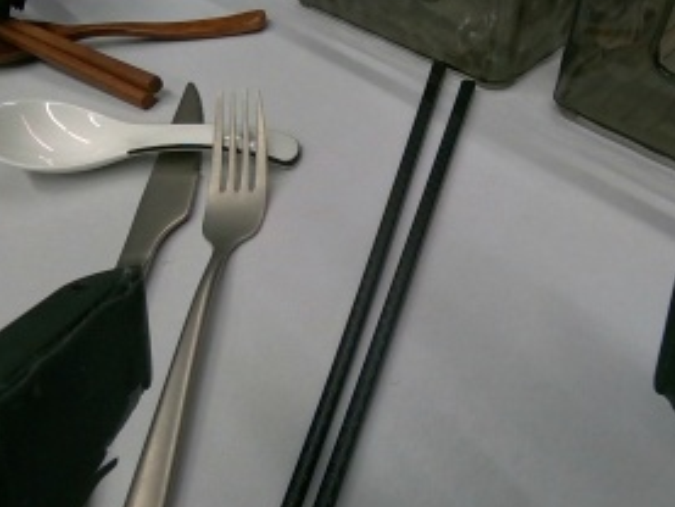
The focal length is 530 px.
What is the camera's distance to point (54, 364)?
6.2 centimetres

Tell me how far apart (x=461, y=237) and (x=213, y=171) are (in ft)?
0.323

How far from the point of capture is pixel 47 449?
61 mm

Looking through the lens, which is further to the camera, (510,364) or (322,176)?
(322,176)

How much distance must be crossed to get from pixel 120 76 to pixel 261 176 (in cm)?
10.9

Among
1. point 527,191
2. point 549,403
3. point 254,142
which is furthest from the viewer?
point 254,142

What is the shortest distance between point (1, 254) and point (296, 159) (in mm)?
118

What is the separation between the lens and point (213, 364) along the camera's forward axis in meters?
0.160

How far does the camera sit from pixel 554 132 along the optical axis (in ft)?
0.679

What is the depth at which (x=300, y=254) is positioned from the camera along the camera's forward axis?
0.602 feet

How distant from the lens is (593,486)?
12.6cm

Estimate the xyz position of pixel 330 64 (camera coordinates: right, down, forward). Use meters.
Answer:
(-0.003, -0.093, 0.258)

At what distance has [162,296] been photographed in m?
0.178

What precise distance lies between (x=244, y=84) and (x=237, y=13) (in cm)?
7.7

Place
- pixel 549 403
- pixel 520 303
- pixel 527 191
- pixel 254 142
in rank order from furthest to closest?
pixel 254 142 > pixel 527 191 > pixel 520 303 > pixel 549 403

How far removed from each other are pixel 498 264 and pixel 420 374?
0.152ft

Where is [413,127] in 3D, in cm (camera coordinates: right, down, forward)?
(3.1, -5.1, 21.5)

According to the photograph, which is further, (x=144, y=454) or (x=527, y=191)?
(x=527, y=191)

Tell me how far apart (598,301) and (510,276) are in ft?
0.086

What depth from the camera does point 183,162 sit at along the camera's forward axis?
0.721 ft

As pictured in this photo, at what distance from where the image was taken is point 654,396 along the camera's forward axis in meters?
0.137

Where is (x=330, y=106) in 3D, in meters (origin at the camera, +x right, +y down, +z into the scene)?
(-0.003, -0.066, 0.237)
